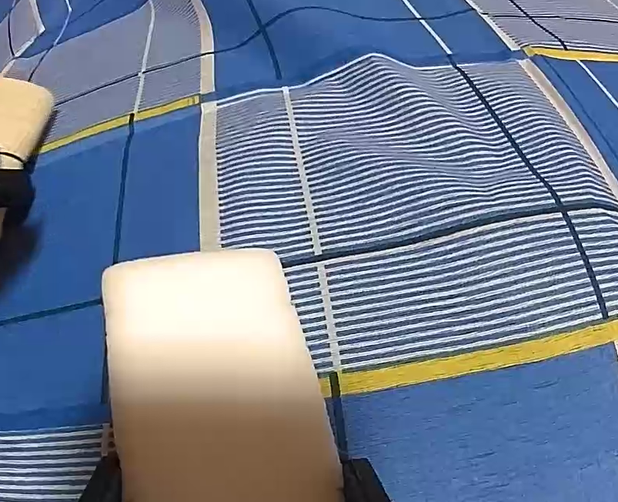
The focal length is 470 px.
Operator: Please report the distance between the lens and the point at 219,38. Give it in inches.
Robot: 10.5 in
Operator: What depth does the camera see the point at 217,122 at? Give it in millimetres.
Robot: 221 mm
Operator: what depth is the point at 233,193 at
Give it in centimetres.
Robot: 19.2 cm
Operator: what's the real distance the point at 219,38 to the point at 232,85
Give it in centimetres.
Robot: 5.5 cm
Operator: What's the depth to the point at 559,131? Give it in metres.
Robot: 0.192 m
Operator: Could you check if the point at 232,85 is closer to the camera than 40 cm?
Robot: Yes
